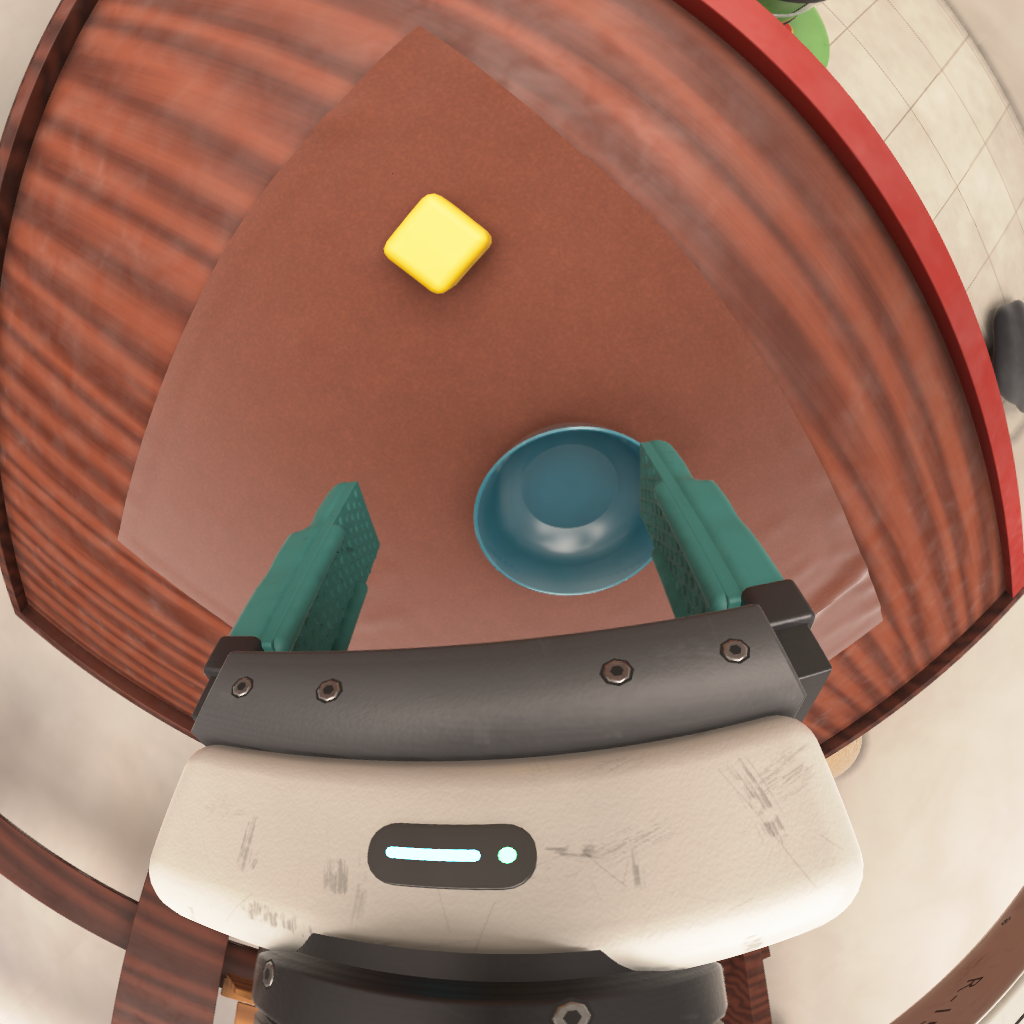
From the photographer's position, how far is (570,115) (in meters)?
0.220

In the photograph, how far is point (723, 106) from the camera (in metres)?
0.204

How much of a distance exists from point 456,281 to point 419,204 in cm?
5.5

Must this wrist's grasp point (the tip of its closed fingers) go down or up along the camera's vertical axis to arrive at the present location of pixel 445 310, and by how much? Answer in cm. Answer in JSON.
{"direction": "up", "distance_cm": 13.8}

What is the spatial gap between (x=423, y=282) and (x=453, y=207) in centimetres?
4.9

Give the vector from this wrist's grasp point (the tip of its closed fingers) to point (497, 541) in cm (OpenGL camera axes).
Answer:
(-0.8, -2.9, -20.8)

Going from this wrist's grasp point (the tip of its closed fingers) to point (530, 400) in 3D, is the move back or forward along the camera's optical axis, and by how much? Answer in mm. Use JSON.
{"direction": "forward", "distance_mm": 182}

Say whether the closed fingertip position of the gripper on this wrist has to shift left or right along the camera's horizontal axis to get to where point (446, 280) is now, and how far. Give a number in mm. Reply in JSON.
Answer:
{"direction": "left", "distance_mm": 35}

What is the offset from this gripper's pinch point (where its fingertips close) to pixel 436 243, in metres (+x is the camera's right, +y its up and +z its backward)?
(-0.040, 0.150, -0.075)

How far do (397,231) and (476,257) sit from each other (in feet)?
0.164

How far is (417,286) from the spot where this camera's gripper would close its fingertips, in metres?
0.213

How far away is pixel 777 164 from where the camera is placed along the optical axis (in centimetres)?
22.4

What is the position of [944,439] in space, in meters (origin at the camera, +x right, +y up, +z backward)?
(0.485, 0.081, -0.339)

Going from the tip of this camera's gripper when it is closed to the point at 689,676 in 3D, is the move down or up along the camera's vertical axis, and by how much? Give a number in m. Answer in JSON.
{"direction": "down", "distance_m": 0.028}

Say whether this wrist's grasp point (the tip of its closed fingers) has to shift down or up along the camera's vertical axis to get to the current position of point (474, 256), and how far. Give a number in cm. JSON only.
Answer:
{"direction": "up", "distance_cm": 14.4}

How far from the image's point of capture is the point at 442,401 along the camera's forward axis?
336 mm

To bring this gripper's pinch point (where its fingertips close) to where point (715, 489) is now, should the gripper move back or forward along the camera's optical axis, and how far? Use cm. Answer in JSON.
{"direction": "back", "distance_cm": 4.2}

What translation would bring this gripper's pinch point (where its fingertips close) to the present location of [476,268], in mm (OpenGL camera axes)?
(-21, 162, -128)

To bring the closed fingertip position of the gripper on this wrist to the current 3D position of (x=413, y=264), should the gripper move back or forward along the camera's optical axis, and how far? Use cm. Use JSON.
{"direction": "forward", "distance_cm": 8.1}

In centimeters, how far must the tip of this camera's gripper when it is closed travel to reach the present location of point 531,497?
22.2
